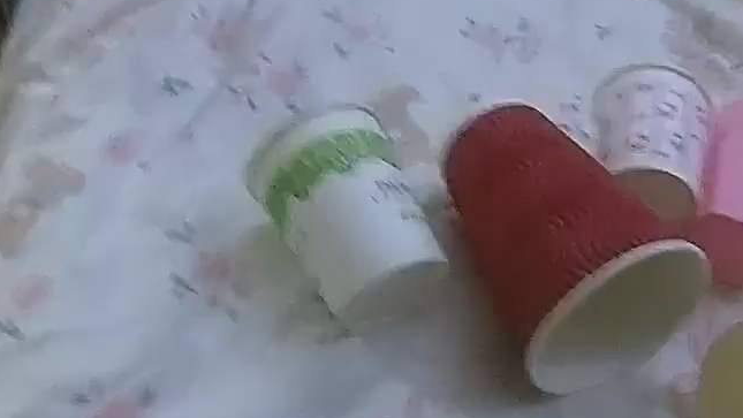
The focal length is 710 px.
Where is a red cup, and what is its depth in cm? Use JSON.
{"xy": [589, 280], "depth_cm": 25.1}
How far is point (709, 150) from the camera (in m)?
0.347
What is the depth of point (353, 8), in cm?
45.7
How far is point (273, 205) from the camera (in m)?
0.307
